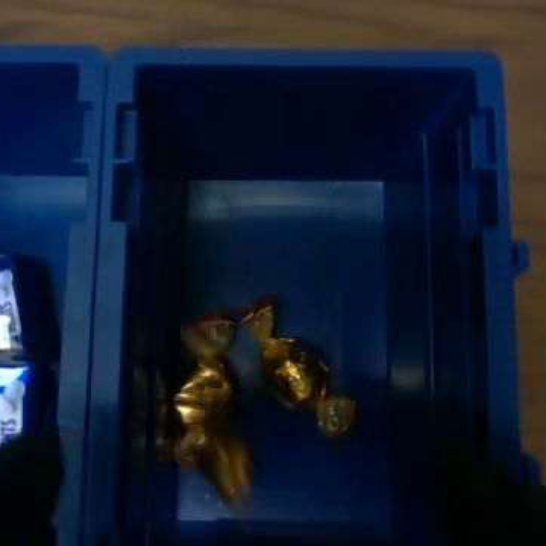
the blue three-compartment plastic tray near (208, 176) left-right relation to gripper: left
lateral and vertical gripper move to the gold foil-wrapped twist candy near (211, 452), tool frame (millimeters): left 15 / down 67
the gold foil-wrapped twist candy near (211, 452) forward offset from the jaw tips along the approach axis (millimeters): 55
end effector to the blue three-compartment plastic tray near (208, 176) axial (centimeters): 12.0
